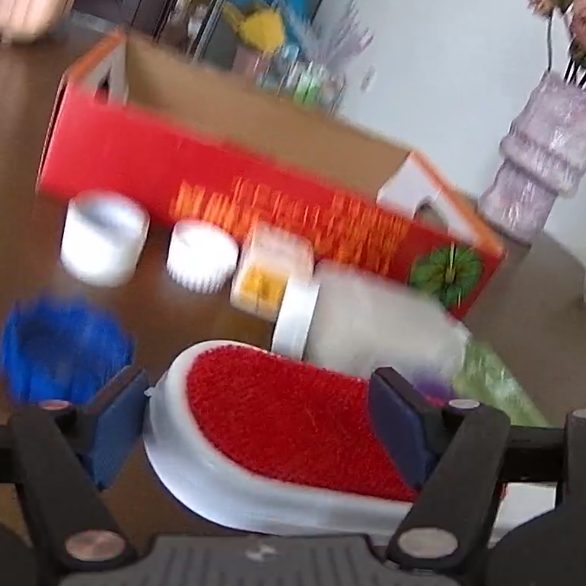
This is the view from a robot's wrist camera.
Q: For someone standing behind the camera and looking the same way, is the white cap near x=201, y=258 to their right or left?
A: left
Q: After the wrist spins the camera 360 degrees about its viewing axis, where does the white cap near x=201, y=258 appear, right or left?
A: left
